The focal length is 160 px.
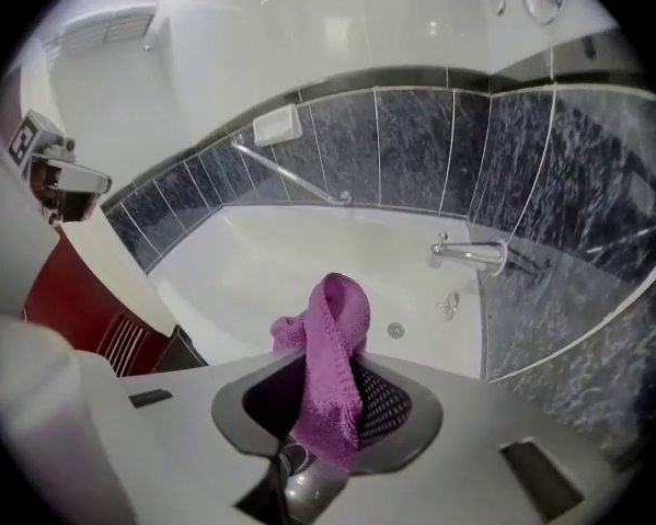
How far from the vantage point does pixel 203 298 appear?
0.88 meters

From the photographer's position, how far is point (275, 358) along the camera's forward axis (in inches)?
3.29

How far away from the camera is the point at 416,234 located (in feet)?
1.83

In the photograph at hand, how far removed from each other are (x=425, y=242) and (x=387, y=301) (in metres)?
0.32

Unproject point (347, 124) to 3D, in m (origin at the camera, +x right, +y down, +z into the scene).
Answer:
(0.063, -0.464, 0.457)

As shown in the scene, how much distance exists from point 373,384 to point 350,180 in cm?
66.2

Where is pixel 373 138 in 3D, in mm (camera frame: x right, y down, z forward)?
(149, -410, 459)

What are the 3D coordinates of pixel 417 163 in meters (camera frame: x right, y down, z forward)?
(0.294, -0.326, 0.454)

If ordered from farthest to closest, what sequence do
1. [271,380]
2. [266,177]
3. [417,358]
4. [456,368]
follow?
1. [266,177]
2. [417,358]
3. [456,368]
4. [271,380]

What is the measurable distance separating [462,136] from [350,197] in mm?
456

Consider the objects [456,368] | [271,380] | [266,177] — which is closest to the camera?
[271,380]

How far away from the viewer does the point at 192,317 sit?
1.422ft

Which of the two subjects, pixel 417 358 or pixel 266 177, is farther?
pixel 266 177

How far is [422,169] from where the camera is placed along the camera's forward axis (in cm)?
46.0

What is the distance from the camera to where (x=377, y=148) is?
47.8cm

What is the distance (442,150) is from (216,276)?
51.88 inches

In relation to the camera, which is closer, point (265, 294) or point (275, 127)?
point (275, 127)

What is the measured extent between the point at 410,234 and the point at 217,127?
1.08 metres

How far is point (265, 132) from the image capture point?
54.9cm

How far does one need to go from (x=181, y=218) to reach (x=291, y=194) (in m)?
0.78

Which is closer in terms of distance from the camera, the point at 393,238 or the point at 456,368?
the point at 456,368

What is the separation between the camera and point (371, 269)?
0.77 m

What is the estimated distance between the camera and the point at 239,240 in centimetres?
111.2
